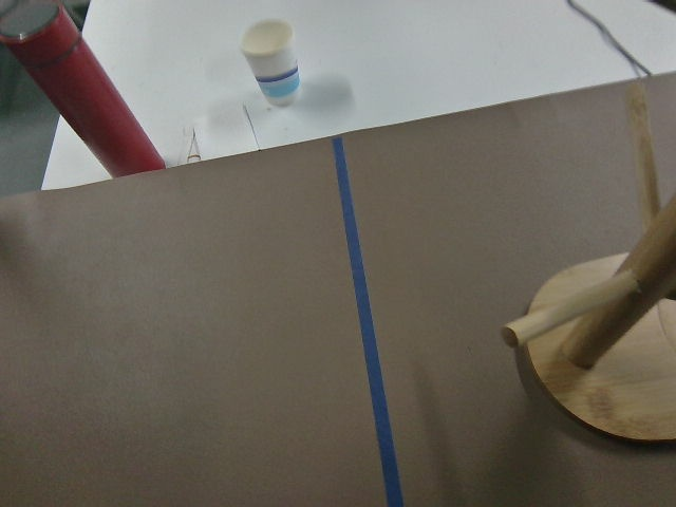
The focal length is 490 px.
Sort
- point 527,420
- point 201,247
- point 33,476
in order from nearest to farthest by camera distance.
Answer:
point 527,420 → point 33,476 → point 201,247

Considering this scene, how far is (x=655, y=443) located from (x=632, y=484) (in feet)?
0.101

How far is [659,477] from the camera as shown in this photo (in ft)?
0.972

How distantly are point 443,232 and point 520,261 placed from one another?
63 mm

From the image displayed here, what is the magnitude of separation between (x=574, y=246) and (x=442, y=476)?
0.655 ft

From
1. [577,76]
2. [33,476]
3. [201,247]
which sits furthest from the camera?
[577,76]

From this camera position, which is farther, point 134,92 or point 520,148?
point 134,92

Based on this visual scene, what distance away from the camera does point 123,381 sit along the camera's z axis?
0.373m

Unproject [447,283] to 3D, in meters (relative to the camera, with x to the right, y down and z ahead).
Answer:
(0.084, 0.021, 0.378)

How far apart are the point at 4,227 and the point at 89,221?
8.7 cm

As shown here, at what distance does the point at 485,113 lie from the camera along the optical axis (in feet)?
1.499

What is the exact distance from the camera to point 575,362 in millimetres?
325

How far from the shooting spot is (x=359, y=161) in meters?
0.449

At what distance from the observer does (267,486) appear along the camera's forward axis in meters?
0.323

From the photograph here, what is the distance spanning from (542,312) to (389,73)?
50.2cm

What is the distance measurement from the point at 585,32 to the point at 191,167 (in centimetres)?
54.0

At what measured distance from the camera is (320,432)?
1.101ft

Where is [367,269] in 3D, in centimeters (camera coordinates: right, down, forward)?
(2.3, 1.1, 39.3)

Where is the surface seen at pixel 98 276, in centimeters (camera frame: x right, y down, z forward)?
(-20.7, 1.7, 42.4)

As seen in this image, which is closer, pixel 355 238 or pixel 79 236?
pixel 355 238

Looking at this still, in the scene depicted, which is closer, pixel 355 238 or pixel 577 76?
pixel 355 238

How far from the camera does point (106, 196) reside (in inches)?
18.50

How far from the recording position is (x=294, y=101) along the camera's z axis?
61.4 centimetres
